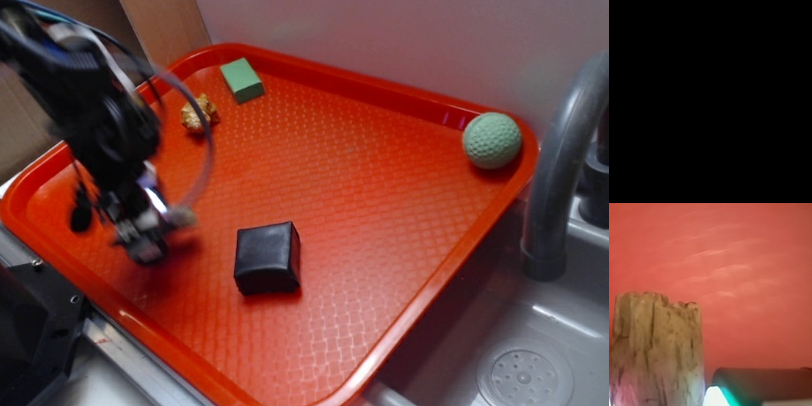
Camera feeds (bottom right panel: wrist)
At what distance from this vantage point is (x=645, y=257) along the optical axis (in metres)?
0.088

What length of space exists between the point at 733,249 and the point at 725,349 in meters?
0.036

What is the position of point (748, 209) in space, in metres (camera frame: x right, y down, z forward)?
(0.015, -0.036, 0.097)

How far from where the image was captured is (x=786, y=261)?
98mm

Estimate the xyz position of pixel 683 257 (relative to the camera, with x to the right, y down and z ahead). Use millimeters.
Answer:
(-9, -17, 91)

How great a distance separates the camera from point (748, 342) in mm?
93

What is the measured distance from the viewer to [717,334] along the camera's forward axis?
91 millimetres

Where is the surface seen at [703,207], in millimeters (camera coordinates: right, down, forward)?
(-2, -37, 94)

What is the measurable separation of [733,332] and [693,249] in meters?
0.033

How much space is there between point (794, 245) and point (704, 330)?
1.81 inches

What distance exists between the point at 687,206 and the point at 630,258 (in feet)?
0.096

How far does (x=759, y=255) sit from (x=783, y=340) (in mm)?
32

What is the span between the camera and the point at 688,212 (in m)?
0.092

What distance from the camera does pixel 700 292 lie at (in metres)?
0.091

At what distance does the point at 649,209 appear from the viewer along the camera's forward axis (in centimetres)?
9.0

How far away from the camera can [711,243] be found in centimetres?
9.3

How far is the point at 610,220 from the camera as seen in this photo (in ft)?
0.283
